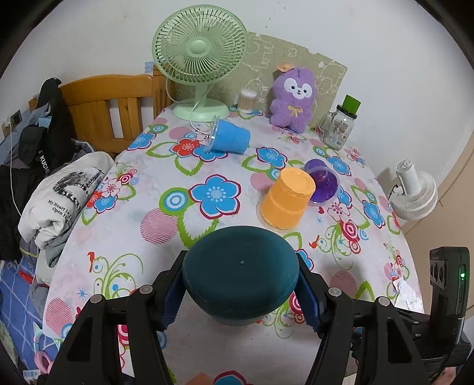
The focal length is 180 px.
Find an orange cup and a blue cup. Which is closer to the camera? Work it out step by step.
Orange cup: pixel (286, 198), depth ≈ 23.3 cm
Blue cup: pixel (230, 138), depth ≈ 33.8 cm
Comparison: 23.3 < 33.8
Closer to the camera: orange cup
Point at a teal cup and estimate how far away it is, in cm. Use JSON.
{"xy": [240, 275], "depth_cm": 8.6}
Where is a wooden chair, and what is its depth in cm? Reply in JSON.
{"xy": [110, 104], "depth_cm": 52.3}
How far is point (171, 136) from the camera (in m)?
0.39
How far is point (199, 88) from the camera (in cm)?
43.6
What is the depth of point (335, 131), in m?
0.48
